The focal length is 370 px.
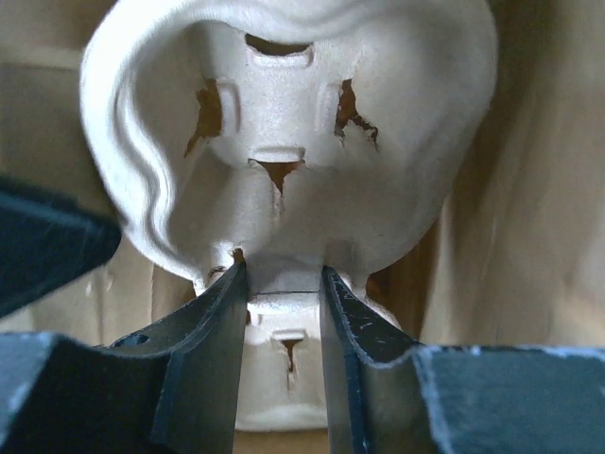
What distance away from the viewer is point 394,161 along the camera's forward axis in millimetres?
123

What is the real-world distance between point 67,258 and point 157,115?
50mm

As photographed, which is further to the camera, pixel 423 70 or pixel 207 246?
pixel 207 246

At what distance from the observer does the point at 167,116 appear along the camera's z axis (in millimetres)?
117

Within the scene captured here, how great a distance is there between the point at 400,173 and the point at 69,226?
0.098 m

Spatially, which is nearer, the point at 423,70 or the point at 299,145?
the point at 423,70

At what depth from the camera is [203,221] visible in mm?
140

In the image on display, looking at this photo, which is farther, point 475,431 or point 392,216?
point 392,216

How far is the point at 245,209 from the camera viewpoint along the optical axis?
0.141 metres

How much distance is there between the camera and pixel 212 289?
117 millimetres

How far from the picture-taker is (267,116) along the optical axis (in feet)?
0.432

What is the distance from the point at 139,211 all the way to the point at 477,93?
4.27 inches

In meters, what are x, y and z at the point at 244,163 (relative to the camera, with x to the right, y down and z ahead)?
(-0.022, -0.026, 0.144)

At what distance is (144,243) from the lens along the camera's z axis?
126 millimetres

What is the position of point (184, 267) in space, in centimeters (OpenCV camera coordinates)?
(-4.2, 1.4, 13.5)

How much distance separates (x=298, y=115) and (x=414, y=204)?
51 millimetres

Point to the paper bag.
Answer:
(539,237)

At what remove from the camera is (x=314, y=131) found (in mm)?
135
